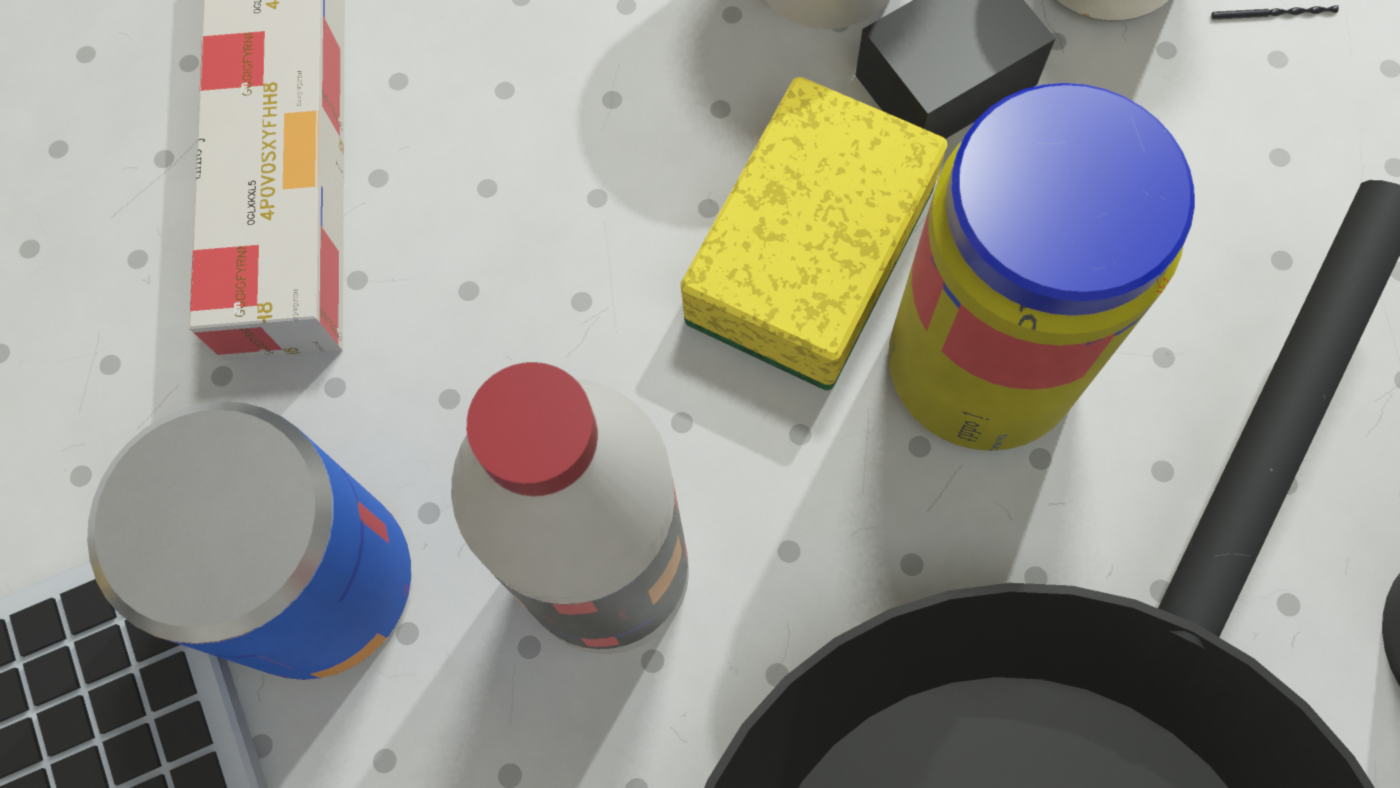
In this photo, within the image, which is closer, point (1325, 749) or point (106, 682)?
point (1325, 749)

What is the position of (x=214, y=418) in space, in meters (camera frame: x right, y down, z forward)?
(-0.148, 0.007, 0.408)

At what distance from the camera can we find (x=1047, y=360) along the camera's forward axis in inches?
16.06

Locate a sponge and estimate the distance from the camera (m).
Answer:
[811,232], 0.499 m

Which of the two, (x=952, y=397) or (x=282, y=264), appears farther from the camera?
(x=282, y=264)

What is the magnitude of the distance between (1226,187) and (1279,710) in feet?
0.703

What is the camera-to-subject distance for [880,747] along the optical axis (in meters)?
0.475

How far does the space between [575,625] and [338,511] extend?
8.1 centimetres

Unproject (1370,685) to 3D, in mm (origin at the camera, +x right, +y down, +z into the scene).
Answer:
(240, 104, 481)

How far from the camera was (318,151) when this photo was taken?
51.9 cm

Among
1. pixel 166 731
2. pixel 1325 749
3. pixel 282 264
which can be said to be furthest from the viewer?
pixel 282 264

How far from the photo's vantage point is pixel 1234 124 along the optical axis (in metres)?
0.551

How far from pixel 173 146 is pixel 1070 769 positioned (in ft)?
1.418

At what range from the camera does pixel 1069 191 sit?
37.8 cm

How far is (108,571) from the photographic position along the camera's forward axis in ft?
1.294

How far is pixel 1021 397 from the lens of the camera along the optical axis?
1.454ft

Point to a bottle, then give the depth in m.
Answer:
(572,506), 0.338 m

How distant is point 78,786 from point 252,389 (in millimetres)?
156

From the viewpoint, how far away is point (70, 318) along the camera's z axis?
0.539 metres
